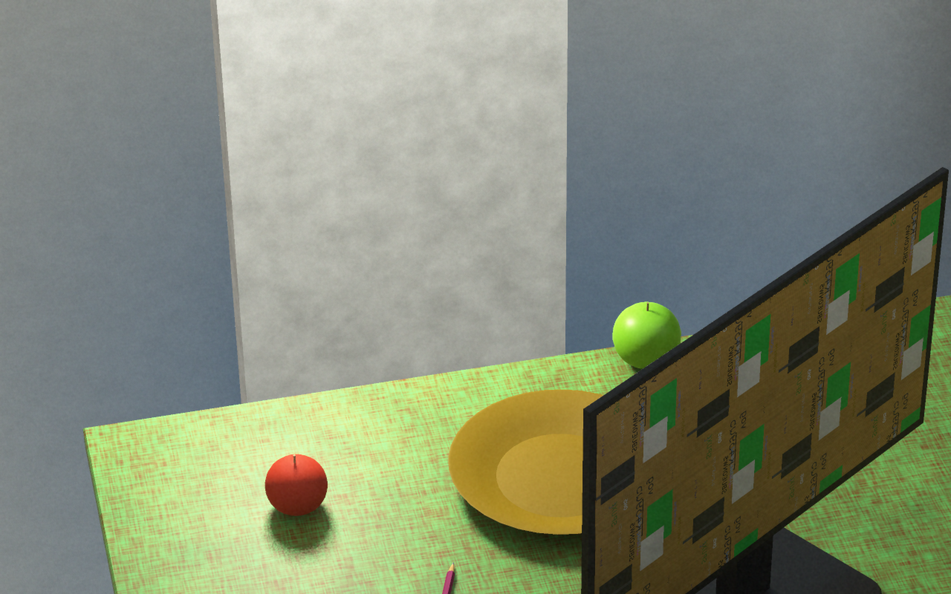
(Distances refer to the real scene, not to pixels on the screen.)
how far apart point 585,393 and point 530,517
Roughly 0.19 m
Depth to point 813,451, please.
Roughly 2.89 m
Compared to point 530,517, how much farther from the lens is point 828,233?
Roughly 2.01 m
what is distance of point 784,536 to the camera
Roughly 3.03 m
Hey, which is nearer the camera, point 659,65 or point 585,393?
Point 585,393
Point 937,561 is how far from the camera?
Roughly 3.01 m
